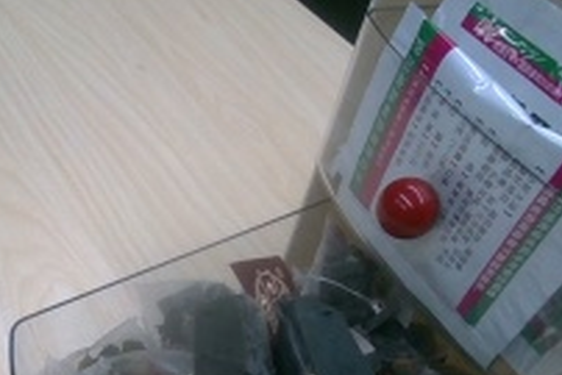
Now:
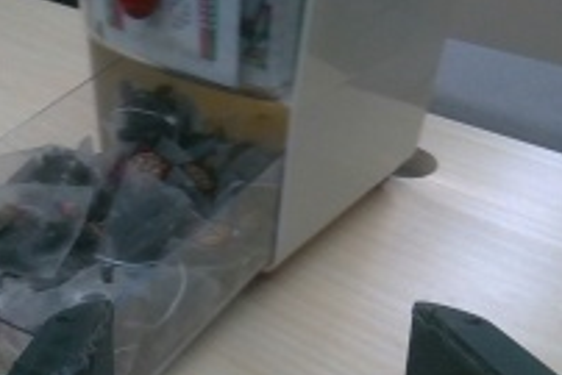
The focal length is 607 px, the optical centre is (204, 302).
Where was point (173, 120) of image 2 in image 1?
[378, 309]
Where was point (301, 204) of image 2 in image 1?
out of view
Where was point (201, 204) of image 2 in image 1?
out of view
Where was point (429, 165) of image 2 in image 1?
out of view
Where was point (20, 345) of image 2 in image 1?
out of view
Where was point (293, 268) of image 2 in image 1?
out of view
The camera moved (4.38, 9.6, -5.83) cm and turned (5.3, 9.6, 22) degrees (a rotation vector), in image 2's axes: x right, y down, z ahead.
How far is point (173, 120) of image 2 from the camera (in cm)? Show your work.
Same point in image 1: (378, 309)
Lens distortion: small
With the camera's turn undone = (378, 309) rotated by (-5.3, -9.6, -22) degrees = (275, 318)
Shift in y = 318 - 120 = 198 px
Pixels from centre = 318 - 302 = 16 px
Depth = (focal length * move down - pixels from centre * move ahead) / shift = (607 * 9.6 - 16 * (-5.83)) / 198 = (5827.2 - (-93.28)) / 198 = 5920.48 / 198 = 29.9 cm
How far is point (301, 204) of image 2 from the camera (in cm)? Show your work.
Same point in image 1: out of view, so can't triangulate
Depth by eye: about 28.8 cm
